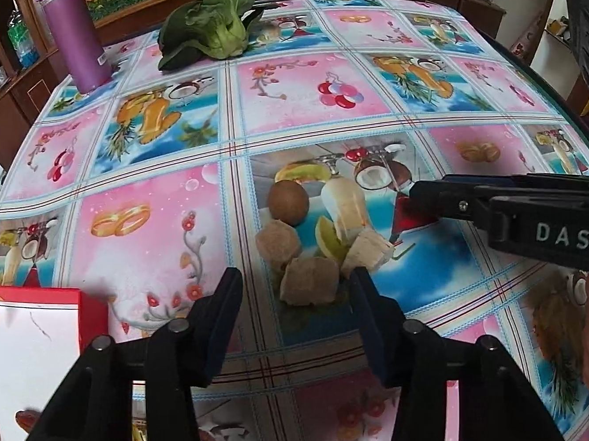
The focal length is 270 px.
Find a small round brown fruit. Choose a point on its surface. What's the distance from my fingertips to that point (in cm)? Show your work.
Where the fingertips would meet: pixel (293, 277), depth ≈ 13.1 cm
Small round brown fruit: pixel (288, 200), depth ≈ 14.6 cm
Forward = object depth − fingertip depth = 14.6 − 13.1 = 1.5 cm
Right of the fingertips ≈ -0.3 cm
Down from the fingertips ≈ -3.8 cm
Distance = √(forward² + right² + down²) = √(1.5² + (-0.3)² + (-3.8)²) = 4.1 cm
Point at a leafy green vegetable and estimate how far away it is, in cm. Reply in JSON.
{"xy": [207, 27], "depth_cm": 23.2}
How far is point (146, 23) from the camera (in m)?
0.80
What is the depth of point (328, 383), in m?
0.11
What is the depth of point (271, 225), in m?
0.14
